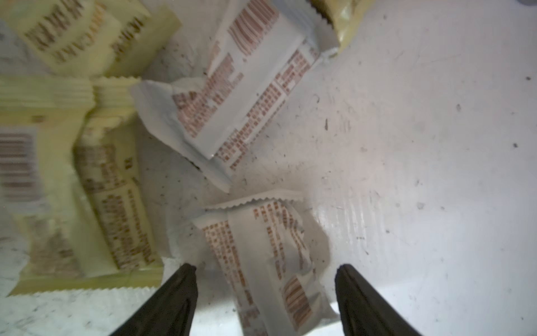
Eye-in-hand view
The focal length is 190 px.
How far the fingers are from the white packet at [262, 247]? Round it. approx. 2 centimeters
